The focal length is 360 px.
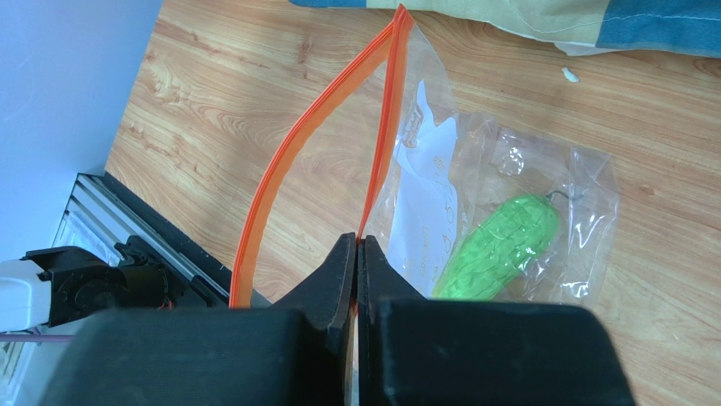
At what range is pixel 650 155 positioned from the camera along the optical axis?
0.883 ft

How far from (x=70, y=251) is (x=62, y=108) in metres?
0.298

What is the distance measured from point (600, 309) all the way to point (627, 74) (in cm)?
18.4

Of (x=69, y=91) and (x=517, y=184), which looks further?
(x=69, y=91)

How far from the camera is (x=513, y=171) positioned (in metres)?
0.311

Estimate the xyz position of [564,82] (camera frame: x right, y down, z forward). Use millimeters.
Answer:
(174, -99, 301)

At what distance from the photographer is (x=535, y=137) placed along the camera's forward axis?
0.307 m

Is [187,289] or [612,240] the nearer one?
[612,240]

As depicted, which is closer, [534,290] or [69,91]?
[534,290]

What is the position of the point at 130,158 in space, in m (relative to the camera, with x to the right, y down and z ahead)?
(-0.363, -0.069, 0.581)

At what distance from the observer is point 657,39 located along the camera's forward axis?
21.9 cm

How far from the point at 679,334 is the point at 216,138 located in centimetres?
51.1

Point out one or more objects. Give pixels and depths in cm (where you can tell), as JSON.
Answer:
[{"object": "green fruit", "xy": [499, 245], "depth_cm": 27.8}, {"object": "zip-top bag", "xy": [474, 152], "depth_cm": 32.7}, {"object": "orange zipper", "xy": [269, 182]}]

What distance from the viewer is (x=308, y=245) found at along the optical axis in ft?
1.328

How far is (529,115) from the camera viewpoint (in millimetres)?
311

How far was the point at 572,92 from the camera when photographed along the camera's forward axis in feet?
0.975

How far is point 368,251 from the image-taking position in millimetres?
124

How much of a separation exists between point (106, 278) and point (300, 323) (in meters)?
0.469
